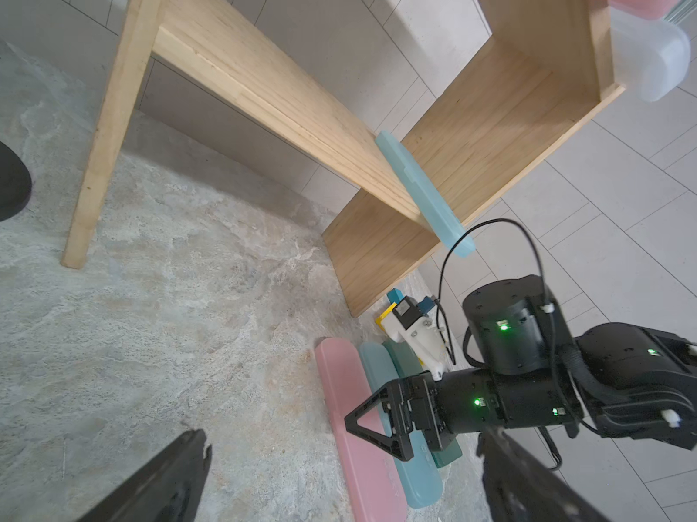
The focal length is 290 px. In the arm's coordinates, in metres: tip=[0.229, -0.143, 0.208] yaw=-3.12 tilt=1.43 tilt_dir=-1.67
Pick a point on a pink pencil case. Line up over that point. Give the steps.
Pink pencil case: pixel (372, 481)
Where the gripper would land: below the image
Error right in the image ≈ 0.205 m
Error up in the image ≈ 0.087 m
Image right, in the arm's axes = (cos(yaw), sin(yaw)) = (cos(-3.12), sin(-3.12)) = (-1.000, -0.022)
Image up, in the arm's axes = (-sin(yaw), cos(yaw)) = (0.022, -1.000)
Move = error right * image right + error up * image up = 0.205 * (-1.000, -0.022) + 0.087 * (0.022, -1.000) = (-0.203, -0.092) m
Target = tip + move = (0.229, -0.143) + (-0.203, -0.092) = (0.026, -0.235) m
Length of the move = sqrt((-0.203)^2 + (-0.092)^2) = 0.223 m
Lined up to begin with (within 0.02 m)? 0.223 >= 0.02, so no
